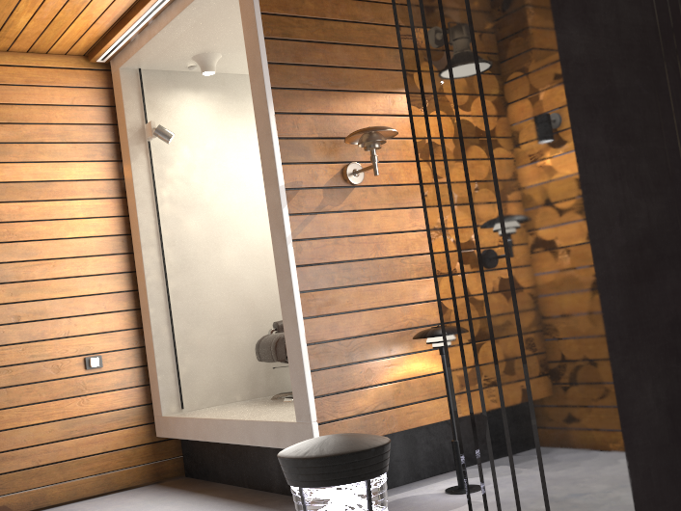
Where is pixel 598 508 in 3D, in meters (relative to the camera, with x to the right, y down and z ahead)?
(0.53, 0.52, 1.79)

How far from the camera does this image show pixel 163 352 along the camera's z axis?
585 cm

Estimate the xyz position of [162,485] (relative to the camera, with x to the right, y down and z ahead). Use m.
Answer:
(-1.22, 1.57, 5.79)

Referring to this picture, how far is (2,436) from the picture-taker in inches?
210

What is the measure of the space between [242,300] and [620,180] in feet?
14.8

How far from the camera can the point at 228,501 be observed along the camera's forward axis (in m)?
4.94

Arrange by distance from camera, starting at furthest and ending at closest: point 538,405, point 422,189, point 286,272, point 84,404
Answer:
point 84,404, point 286,272, point 422,189, point 538,405

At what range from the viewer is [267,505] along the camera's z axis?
15.4 feet

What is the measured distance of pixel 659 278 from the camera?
2.02 meters

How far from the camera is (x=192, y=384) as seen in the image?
19.5ft

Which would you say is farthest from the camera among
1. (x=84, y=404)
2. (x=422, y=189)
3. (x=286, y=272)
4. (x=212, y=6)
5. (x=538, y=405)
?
(x=84, y=404)

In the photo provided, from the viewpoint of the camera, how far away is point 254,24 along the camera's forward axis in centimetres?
444

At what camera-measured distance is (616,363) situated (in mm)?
1886

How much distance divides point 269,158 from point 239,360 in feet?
7.23

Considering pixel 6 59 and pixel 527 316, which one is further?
pixel 6 59

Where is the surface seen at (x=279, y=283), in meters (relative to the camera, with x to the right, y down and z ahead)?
(-0.32, 0.15, 4.42)

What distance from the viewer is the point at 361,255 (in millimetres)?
4601

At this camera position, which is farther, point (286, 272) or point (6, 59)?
point (6, 59)

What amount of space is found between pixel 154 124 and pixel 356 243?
2.09 metres

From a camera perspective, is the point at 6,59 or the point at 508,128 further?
the point at 6,59

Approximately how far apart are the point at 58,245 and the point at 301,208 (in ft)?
7.06

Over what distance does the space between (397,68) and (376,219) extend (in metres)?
0.92

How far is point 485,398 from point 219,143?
4.80 m
